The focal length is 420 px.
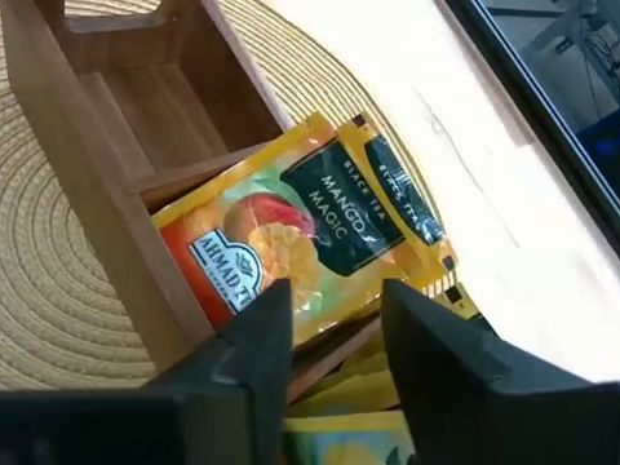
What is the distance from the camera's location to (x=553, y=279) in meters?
0.31

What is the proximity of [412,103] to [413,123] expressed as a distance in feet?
0.06

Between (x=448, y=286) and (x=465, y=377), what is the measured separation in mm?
75

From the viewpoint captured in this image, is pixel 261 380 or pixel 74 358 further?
pixel 74 358

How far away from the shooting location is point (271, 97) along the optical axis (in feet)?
0.57

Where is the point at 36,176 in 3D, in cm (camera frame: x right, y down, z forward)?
(-10.6, -2.2, 16.1)

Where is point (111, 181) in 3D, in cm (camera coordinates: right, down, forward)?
(-6.1, -1.6, 12.8)

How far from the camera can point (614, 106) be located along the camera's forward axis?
2.49 metres

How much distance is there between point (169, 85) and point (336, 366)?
0.485ft

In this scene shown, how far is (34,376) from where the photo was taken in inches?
5.35

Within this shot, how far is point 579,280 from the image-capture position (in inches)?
12.80

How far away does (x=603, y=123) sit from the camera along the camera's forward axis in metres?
2.22

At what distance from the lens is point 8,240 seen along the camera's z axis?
0.484ft

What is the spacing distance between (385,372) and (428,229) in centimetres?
5.0

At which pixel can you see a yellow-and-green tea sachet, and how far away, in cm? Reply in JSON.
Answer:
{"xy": [308, 233], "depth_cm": 13.9}

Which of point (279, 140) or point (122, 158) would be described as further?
point (122, 158)

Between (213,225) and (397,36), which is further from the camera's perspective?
(397,36)

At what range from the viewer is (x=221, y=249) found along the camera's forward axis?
0.445 ft
